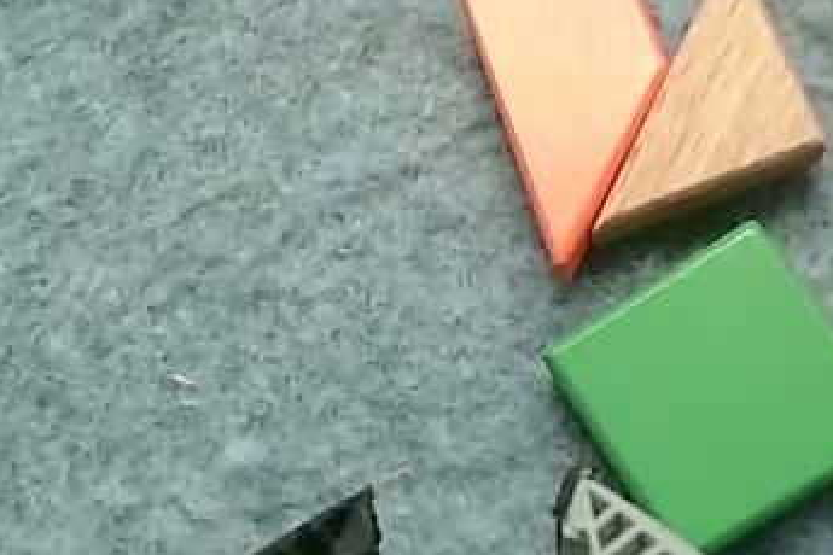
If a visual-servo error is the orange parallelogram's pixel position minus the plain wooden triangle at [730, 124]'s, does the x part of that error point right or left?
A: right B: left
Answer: B
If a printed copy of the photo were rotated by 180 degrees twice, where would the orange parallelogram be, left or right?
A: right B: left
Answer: A
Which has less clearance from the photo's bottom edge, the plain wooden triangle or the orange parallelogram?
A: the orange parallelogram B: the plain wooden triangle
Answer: B
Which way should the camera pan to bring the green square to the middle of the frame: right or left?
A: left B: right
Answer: B
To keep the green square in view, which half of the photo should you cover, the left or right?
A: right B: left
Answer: B
